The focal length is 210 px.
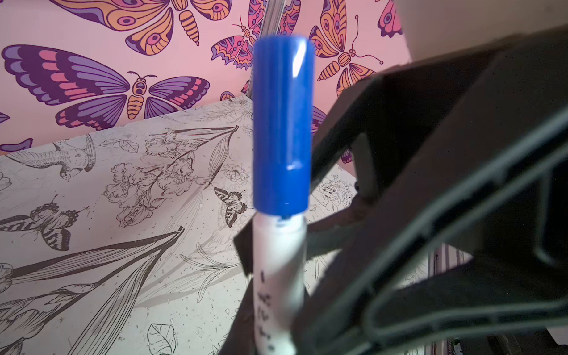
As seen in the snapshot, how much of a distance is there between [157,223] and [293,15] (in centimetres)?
62.1

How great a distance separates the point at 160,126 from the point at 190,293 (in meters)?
0.365

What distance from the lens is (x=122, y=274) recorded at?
0.911 feet

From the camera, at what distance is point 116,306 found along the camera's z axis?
255 mm

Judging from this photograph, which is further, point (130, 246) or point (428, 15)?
point (130, 246)

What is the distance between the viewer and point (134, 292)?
0.886 feet

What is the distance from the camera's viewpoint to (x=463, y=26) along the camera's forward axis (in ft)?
0.233

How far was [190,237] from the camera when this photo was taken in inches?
13.55

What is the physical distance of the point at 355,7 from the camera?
515mm

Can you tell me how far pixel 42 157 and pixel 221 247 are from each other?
1.096 feet

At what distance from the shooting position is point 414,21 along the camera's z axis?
0.265ft

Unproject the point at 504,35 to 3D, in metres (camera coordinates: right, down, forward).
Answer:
(0.068, -0.041, 0.066)

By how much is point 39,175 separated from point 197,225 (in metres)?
0.255

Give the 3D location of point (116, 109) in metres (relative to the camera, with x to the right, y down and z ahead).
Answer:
(-0.360, -0.136, 0.429)

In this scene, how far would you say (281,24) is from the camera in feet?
2.048

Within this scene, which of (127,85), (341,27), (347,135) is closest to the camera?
(347,135)

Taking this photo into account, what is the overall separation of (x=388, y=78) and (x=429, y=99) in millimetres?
17

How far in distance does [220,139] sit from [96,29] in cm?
28.9

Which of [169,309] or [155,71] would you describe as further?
[155,71]

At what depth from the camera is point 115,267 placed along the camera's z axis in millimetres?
279

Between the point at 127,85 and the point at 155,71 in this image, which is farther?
the point at 155,71

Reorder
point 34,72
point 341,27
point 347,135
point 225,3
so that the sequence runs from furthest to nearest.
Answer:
point 341,27 > point 225,3 > point 34,72 > point 347,135

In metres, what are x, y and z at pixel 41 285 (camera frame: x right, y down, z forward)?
(-0.291, 0.122, 0.240)
